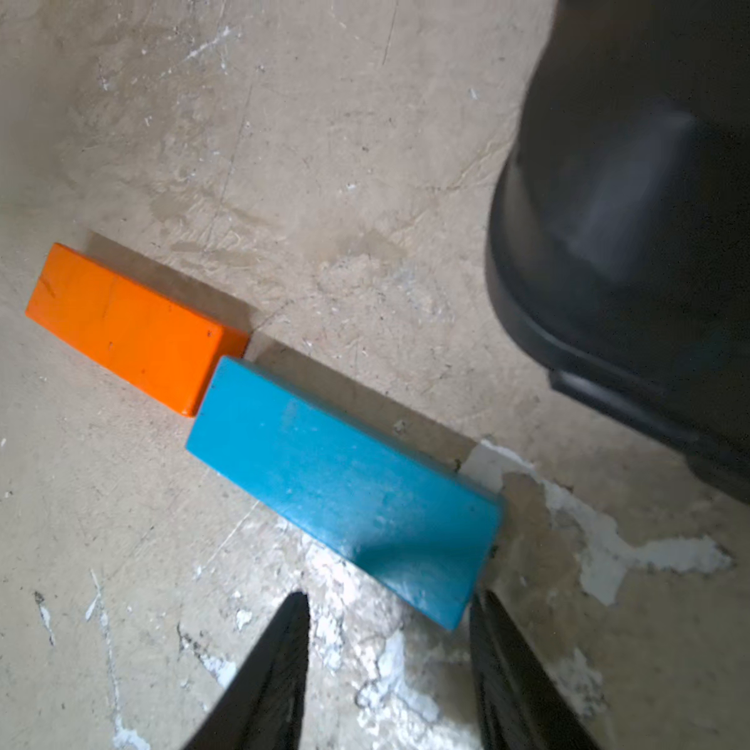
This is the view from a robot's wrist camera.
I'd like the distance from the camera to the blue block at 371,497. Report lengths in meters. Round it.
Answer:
About 0.11 meters.
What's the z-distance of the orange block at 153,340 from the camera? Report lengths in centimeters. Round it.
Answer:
About 14 centimeters.
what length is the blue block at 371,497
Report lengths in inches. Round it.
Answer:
About 3 inches.
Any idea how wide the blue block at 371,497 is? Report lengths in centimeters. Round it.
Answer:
About 3 centimeters.
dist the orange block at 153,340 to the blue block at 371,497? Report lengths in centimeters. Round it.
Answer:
About 9 centimeters.
